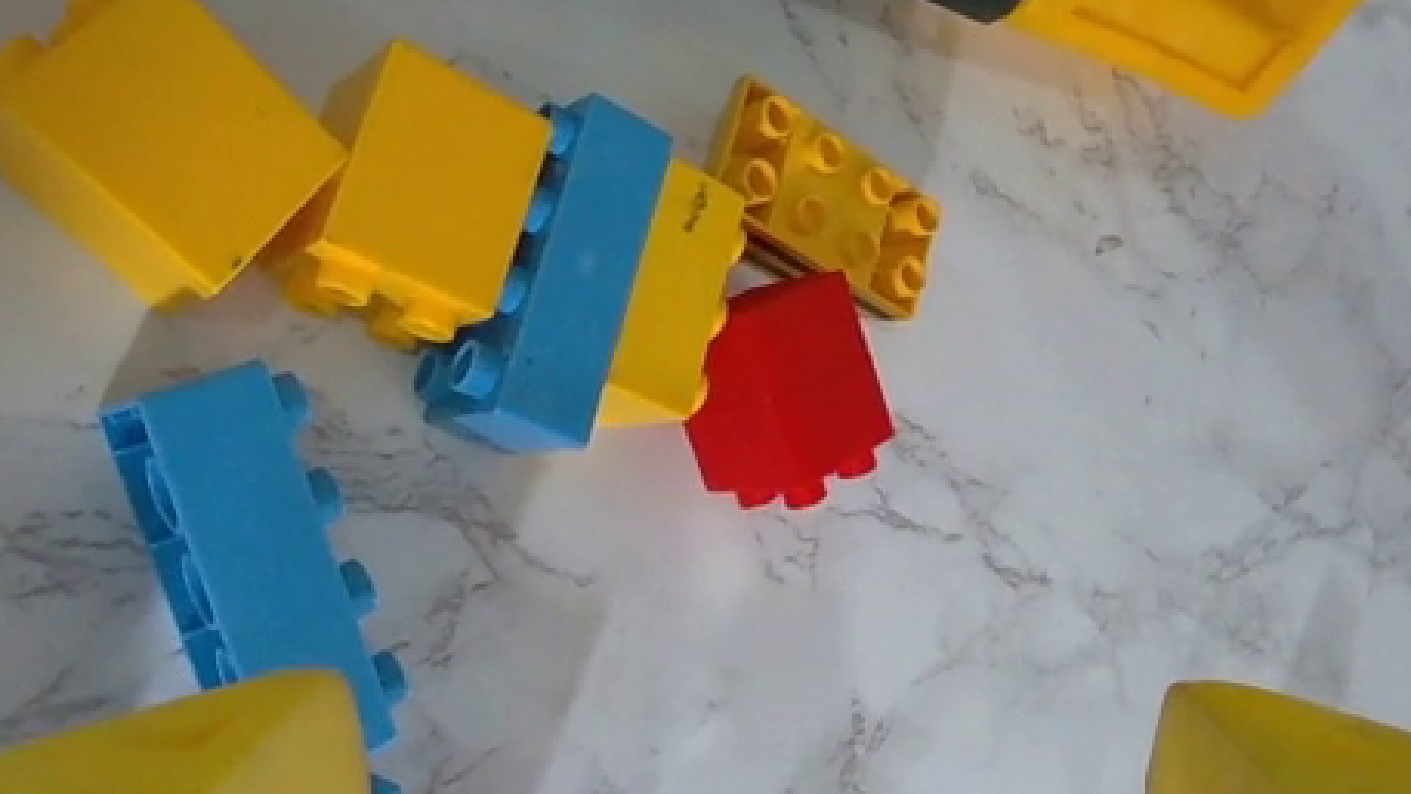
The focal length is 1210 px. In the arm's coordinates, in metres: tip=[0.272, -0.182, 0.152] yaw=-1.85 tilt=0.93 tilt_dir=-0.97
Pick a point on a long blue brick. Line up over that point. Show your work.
Long blue brick: at (226, 498)
Spot straight below the gripper: (281, 641)
Error right in the picture ≈ -0.009 m
Error up in the picture ≈ 0.020 m
Picture right, in the arm's axes = (cos(yaw), sin(yaw)) = (cos(-1.85), sin(-1.85)) = (-0.276, -0.961)
Picture up, in the arm's axes = (-sin(yaw), cos(yaw)) = (0.961, -0.276)
Move = error right × picture right + error up × picture up = -0.009 × (-0.276, -0.961) + 0.020 × (0.961, -0.276) = (0.022, 0.003) m
Target = tip + move = (0.272, -0.182) + (0.022, 0.003) = (0.294, -0.179) m
Length of the move = √(0.022² + 0.003²) = 0.022 m
Lined up before the move (within 0.02 m)? 0.022 ≥ 0.02, so no
